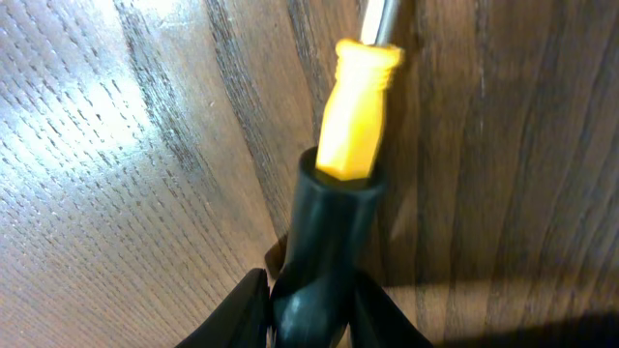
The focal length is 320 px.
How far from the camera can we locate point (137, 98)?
0.227ft

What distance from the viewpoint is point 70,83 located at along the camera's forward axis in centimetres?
6.8

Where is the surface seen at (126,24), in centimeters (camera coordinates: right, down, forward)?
(-3.6, -2.9, 6.0)

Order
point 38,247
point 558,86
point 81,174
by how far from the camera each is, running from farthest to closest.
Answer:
1. point 38,247
2. point 81,174
3. point 558,86

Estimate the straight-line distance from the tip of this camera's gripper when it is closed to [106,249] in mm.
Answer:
67

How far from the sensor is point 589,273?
0.089 meters

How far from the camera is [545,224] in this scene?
0.262ft

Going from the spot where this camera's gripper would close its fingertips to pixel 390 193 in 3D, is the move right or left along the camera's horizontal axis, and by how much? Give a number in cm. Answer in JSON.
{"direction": "right", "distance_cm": 2.0}

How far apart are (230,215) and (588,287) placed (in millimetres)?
107

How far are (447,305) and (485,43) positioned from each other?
8.2 cm

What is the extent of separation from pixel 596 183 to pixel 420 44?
5.5 centimetres

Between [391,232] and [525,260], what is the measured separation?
4.0cm

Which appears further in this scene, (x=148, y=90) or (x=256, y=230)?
(x=256, y=230)

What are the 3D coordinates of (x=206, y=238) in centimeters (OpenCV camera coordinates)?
(-3.2, 1.9, 9.4)

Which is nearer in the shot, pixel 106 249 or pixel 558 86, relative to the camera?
pixel 558 86

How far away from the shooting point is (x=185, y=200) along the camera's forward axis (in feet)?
0.281

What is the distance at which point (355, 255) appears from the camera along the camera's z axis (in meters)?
0.074

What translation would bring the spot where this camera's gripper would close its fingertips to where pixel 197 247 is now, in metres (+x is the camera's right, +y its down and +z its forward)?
(-0.034, -0.011, 0.001)

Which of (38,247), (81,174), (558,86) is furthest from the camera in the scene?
(38,247)

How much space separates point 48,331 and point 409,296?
15.5 centimetres

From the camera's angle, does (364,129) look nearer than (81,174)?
Yes

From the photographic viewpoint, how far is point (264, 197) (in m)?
0.083

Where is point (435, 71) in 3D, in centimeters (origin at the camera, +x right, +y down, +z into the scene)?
(2.4, -2.0, 6.1)

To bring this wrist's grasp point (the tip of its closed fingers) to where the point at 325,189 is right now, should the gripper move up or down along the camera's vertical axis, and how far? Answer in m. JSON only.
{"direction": "up", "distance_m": 0.031}

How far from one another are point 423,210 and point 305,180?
0.034 meters

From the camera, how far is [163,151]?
77 millimetres

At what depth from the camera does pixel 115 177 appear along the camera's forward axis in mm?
83
